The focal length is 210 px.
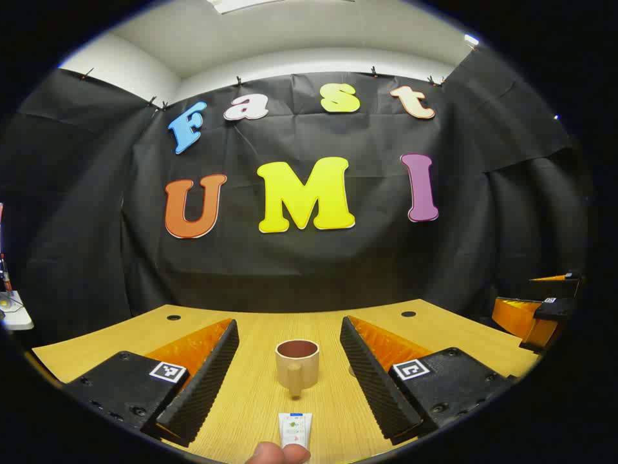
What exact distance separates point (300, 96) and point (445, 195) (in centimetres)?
80.0

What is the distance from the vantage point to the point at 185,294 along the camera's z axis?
0.660m

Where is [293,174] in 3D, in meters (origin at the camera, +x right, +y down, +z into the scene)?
(-0.054, -0.232, 0.711)

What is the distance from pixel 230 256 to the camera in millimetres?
686

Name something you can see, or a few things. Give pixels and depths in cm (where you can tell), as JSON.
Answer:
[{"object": "toothpaste", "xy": [295, 429]}, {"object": "cup", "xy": [297, 366], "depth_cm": 25.6}, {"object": "light wooden tabletop", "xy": [262, 399]}]

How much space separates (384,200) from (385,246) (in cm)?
18.9

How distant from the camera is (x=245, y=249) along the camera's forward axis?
27.25 inches

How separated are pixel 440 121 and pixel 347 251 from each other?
869 millimetres

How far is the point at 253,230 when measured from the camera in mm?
702

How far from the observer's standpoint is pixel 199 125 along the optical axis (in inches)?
29.42

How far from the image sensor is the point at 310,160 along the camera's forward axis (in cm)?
71.7

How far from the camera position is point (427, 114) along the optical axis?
0.748 meters

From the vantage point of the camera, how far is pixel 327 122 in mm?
737

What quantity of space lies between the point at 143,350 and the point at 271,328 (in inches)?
15.02

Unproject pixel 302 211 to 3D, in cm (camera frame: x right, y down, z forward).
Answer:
(-2.0, -8.2, 70.2)
